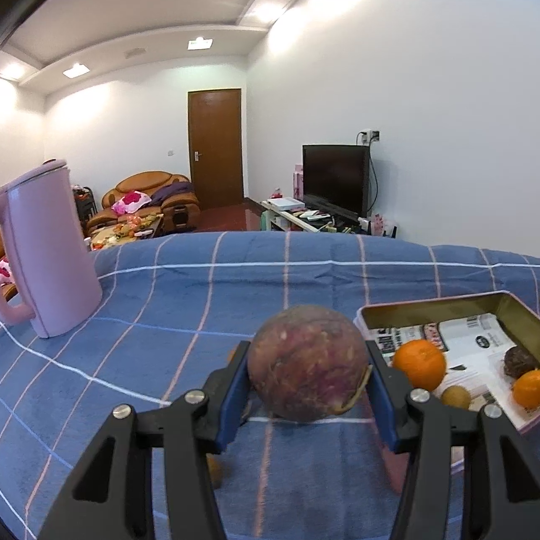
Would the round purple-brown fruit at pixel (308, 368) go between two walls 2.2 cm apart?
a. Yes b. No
b.

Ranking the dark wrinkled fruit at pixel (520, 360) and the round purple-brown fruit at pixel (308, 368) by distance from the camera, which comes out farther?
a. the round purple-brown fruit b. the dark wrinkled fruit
b.

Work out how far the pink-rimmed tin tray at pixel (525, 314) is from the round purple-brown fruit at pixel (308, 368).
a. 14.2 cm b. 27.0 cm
b.

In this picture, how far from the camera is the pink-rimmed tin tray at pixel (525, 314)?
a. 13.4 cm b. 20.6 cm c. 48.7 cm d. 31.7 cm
b.

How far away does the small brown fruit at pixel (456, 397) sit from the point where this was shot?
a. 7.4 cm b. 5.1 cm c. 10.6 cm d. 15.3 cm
d.

